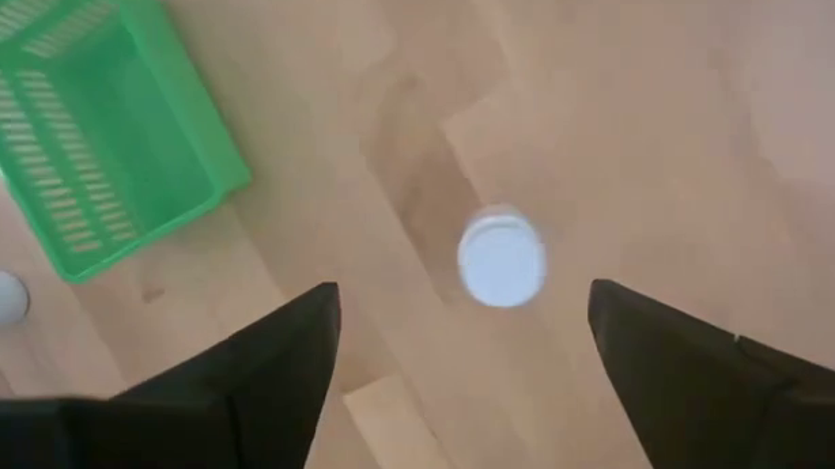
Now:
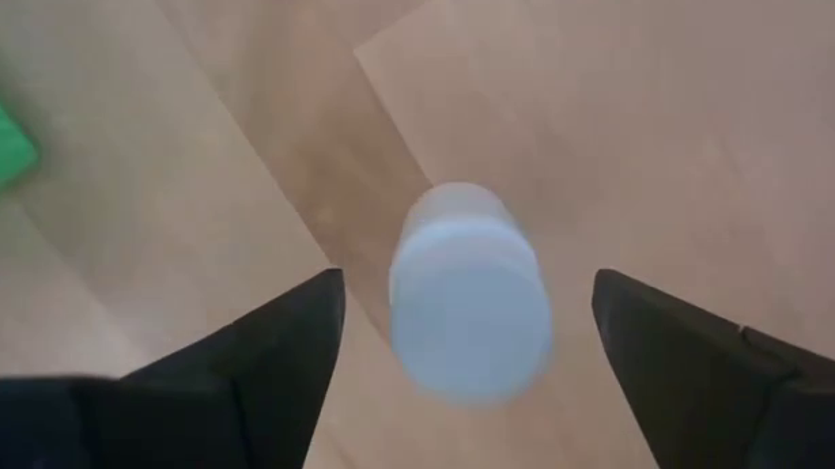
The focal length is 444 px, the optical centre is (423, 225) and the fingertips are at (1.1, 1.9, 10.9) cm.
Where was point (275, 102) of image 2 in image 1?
[391, 153]
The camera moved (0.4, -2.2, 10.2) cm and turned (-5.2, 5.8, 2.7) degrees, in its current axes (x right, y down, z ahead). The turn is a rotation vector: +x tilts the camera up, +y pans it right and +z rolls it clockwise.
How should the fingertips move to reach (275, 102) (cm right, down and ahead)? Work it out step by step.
In image 1: (391, 153)
Lens distortion: small
Corrected for the turn = (391, 153) rotated by (5.2, -5.8, -2.7) degrees = (340, 112)
Shift in x = 340 - 275 = 65 px
Pixels from centre = 340 - 423 = -83 px
Depth = (focal length · move right - pixels from centre · move ahead) / shift = (444 · 0.4 - (-83) · 10.2) / 65 = (177.6 - (-846.6)) / 65 = 1024.2 / 65 = 15.8 cm
Right of the camera = (x - centre x) · depth / focal length = (275 - 423) · 15.8 / 444 = -5.3 cm
Down from the camera = (y - centre y) · depth / focal length = (102 - 225) · 15.8 / 444 = -4.4 cm
Offset = (right, down, depth) - fingertips = (-5.3, -4.4, 15.8) - (1.1, 1.9, 10.9) = (-6.4, -6.3, 4.9) cm
Would the fingertips close on that exact spot? no
